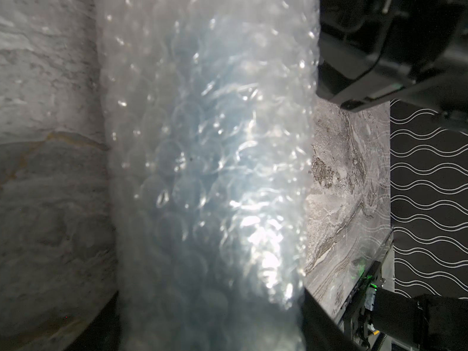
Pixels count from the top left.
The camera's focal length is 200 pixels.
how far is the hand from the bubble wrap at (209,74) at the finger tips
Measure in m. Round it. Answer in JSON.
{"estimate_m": 0.09}
